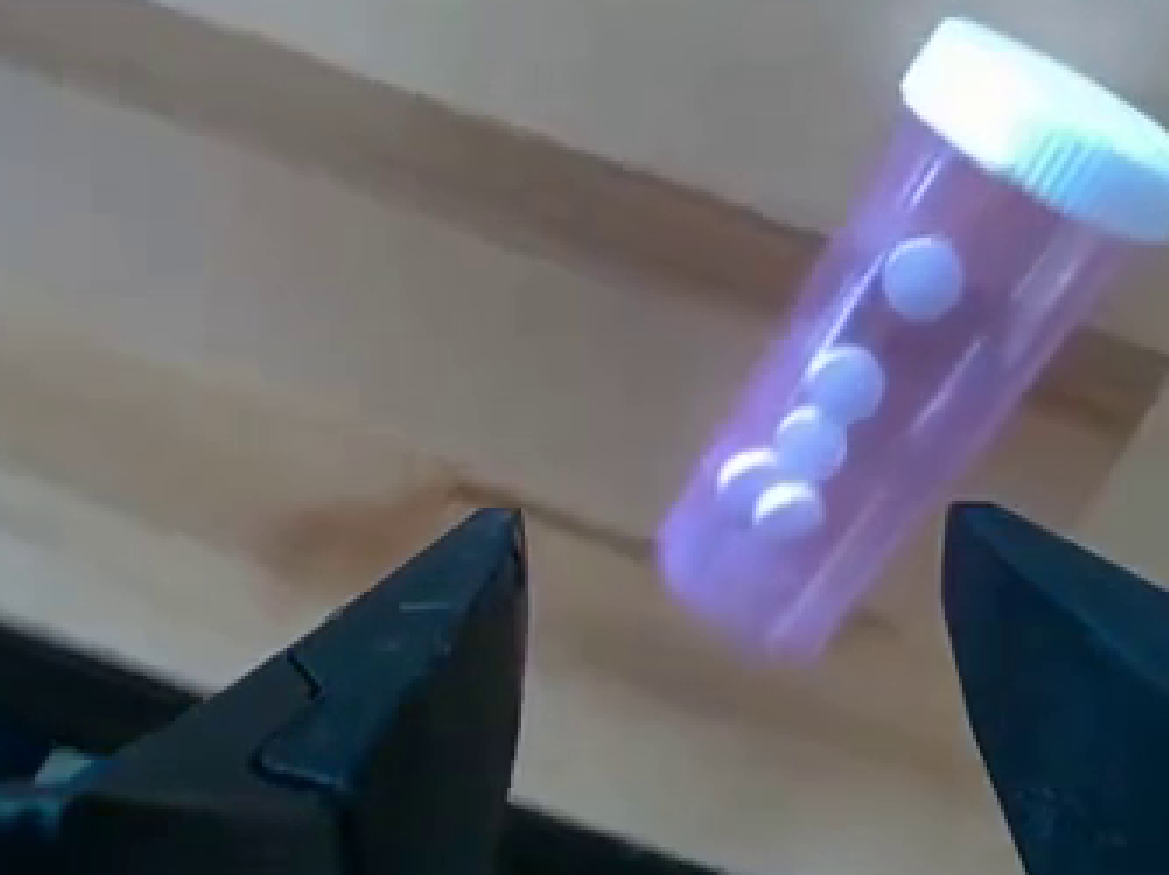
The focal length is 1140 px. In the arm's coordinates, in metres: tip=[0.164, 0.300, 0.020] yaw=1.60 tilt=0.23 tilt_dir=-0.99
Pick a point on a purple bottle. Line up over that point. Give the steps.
Purple bottle: pixel (922, 351)
Going straight down, the gripper lands at: (774, 449)
Offset right in the image ≈ 0.014 m
Offset up in the image ≈ 0.013 m
Image right, in the arm's axes = (cos(yaw), sin(yaw)) = (cos(1.60), sin(1.60)) = (-0.029, 1.000)
Image up, in the arm's axes = (-sin(yaw), cos(yaw)) = (-1.000, -0.029)
Move = offset right · image right + offset up · image up = 0.014 · (-0.029, 1.000) + 0.013 · (-1.000, -0.029) = (-0.013, 0.014) m
New position = tip + move = (0.164, 0.300) + (-0.013, 0.014) = (0.151, 0.314) m
Distance to move = √((-0.013)² + 0.014²) = 0.019 m
Lined up before moving (within 0.02 m)? 0.019 < 0.02, so yes
